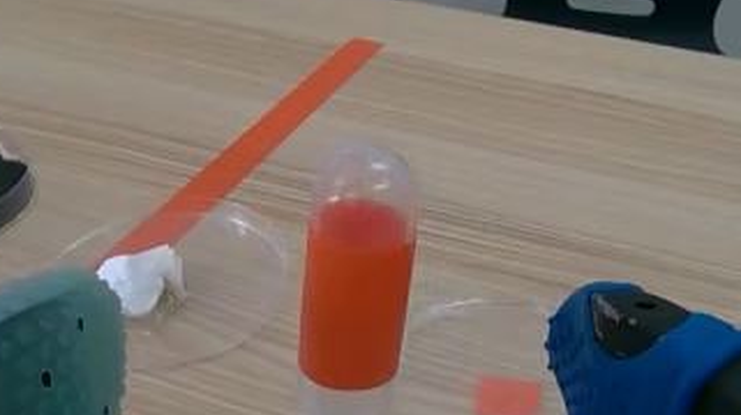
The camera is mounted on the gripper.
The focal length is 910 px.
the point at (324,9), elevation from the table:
0 millimeters
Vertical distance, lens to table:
213 millimeters
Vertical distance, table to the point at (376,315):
144 millimeters
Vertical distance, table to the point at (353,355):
139 millimeters
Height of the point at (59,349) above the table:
135 millimeters
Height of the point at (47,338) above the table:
137 millimeters
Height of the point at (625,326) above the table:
138 millimeters
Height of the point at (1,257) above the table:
0 millimeters
